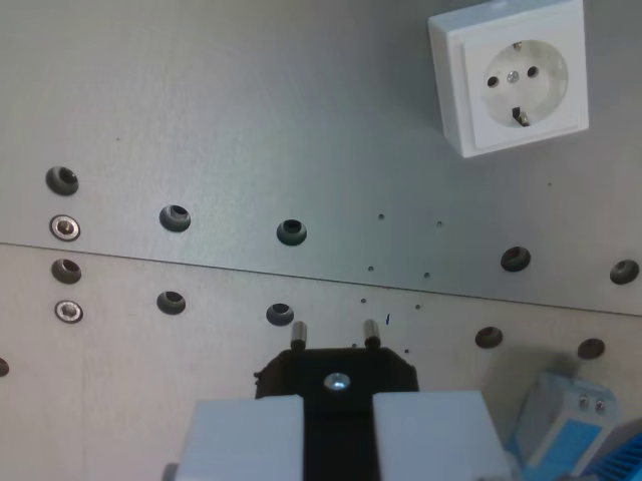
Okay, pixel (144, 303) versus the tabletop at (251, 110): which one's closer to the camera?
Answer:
The tabletop at (251, 110) is closer to the camera.
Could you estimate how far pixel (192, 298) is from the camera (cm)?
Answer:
About 39 centimeters.
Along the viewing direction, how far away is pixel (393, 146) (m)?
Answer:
Estimated at 0.35 meters.
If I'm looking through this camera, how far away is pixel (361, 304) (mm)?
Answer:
About 395 millimeters from the camera.
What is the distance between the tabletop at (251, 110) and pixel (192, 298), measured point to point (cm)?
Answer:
I'd say 13 centimeters.
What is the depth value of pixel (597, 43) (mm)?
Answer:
The depth is 321 millimeters.
